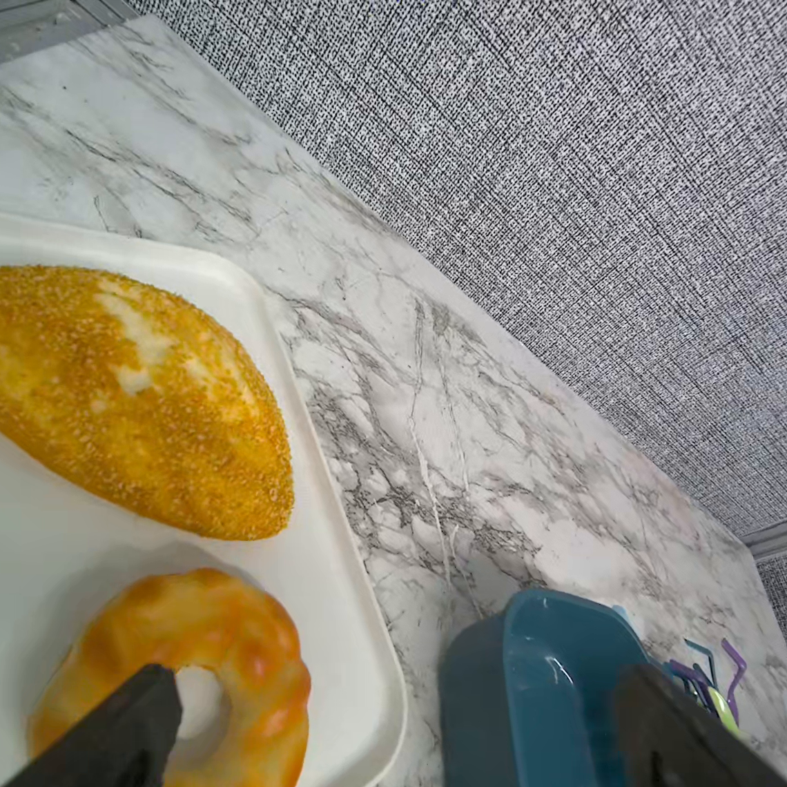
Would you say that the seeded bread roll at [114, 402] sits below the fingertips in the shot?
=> No.
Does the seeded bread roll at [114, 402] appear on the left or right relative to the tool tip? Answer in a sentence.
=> From the hand's current position, the seeded bread roll at [114, 402] is to the left.
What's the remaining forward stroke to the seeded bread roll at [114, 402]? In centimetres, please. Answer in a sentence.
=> Looking down the gripper's axis, the fingertips are behind the seeded bread roll at [114, 402] by 10.9 centimetres.
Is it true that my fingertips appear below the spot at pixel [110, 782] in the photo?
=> No.
